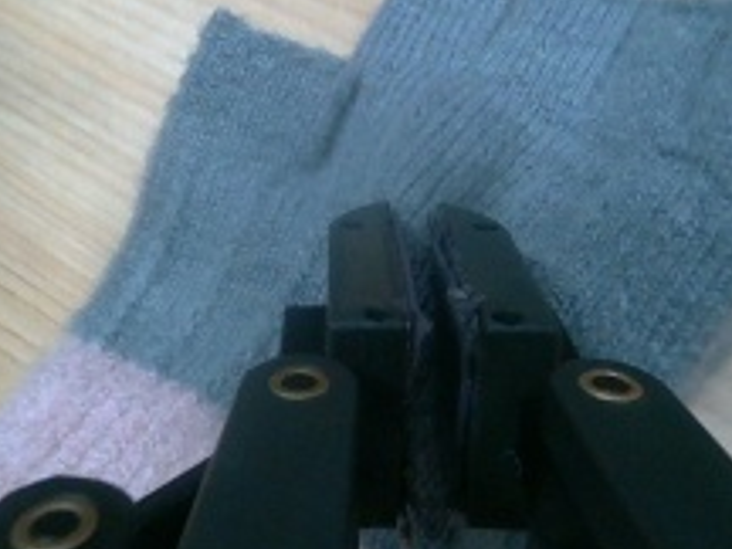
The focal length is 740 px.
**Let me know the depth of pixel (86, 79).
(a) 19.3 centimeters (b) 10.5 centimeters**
a

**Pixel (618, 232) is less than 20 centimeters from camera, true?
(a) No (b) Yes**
b

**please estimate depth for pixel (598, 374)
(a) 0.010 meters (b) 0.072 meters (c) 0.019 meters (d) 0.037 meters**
b

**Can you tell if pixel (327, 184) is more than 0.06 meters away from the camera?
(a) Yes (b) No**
a

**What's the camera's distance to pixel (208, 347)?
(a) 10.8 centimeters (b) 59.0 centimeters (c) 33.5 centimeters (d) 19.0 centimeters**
a

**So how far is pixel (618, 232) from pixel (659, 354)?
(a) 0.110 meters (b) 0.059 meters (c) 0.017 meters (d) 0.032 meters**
c

